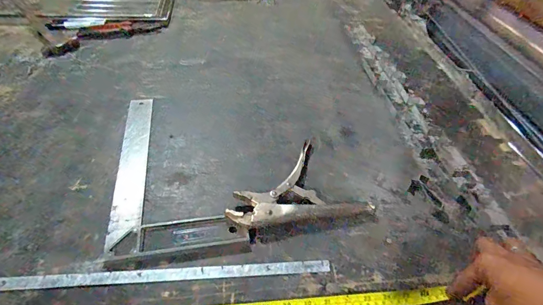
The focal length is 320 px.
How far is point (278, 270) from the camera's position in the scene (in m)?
0.425

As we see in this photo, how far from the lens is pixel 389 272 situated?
0.433m

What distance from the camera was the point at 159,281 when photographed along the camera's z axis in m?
0.407

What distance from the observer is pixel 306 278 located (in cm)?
41.9

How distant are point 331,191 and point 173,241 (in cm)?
25.2

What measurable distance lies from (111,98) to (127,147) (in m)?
0.171

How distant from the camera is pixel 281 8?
1003 millimetres

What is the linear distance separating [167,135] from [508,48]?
131.7cm

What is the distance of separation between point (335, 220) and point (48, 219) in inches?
15.81

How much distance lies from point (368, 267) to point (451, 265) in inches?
4.41

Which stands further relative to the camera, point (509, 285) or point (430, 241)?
point (430, 241)

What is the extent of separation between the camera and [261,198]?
47.9cm

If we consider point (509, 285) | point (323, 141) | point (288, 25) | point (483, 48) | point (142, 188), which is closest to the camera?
point (509, 285)

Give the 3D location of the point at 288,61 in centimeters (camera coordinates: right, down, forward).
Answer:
(4.1, -22.2, 79.1)

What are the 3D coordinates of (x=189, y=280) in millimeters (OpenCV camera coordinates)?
(-103, 161, 409)

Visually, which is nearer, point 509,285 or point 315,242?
point 509,285

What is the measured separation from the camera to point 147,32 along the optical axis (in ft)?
2.726

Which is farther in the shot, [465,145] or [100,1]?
[100,1]

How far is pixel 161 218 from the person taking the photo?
461 mm

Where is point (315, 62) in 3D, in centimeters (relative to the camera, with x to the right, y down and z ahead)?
(10.8, -22.0, 79.5)

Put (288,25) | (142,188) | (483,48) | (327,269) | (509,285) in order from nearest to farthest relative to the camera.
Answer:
(509,285), (327,269), (142,188), (288,25), (483,48)

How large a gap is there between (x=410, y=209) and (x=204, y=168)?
337 millimetres

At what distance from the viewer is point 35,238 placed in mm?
429
